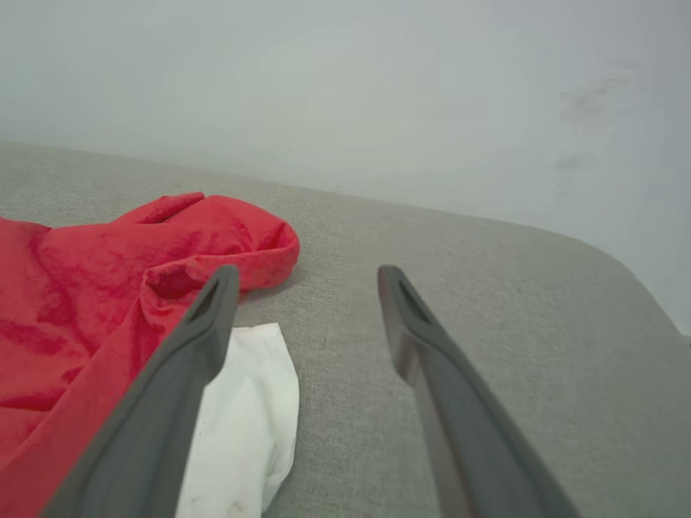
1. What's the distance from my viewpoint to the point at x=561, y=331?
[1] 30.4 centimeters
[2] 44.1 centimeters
[1] 30.4 centimeters
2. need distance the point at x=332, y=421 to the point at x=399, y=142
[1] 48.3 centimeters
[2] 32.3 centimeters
[1] 48.3 centimeters
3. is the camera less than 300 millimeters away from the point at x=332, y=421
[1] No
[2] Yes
[2] Yes
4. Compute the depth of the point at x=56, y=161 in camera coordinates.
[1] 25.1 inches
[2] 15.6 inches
[2] 15.6 inches
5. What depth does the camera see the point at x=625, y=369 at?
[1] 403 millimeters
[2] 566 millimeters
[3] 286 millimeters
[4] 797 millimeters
[3] 286 millimeters
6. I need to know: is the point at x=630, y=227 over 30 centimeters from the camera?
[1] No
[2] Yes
[2] Yes
